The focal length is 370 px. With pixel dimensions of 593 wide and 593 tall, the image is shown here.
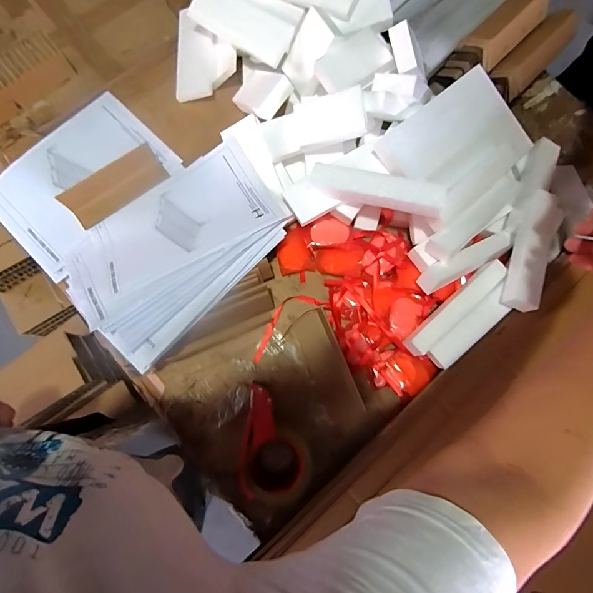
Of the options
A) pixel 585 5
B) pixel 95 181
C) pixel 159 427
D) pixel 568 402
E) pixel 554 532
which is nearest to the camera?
pixel 554 532

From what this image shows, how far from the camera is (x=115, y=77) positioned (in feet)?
2.458

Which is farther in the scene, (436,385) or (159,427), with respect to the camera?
(159,427)

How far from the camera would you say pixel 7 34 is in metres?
0.773

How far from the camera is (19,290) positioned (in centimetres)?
102.1

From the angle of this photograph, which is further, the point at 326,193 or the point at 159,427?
the point at 159,427

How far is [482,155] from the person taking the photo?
61.2cm

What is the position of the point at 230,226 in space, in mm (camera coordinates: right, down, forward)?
(-105, -111, 590)

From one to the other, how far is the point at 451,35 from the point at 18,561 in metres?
0.886

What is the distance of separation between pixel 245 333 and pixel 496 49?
2.116 feet

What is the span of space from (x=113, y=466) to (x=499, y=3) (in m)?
0.923

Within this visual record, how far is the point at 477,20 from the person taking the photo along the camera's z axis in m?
0.679

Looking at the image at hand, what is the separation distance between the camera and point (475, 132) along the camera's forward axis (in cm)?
61.7

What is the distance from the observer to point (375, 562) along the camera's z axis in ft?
0.605

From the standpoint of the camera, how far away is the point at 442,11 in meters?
0.682

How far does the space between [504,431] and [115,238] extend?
627mm

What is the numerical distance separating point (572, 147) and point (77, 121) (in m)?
0.968

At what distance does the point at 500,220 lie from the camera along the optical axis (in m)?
0.648

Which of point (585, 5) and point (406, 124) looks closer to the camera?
point (406, 124)

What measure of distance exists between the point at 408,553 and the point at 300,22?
2.433ft

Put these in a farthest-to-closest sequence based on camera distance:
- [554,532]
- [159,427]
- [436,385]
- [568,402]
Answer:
[159,427]
[436,385]
[568,402]
[554,532]

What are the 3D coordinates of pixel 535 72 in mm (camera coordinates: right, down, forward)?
(429, -402, 665)

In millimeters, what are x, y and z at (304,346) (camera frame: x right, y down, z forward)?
(13, 86, 632)
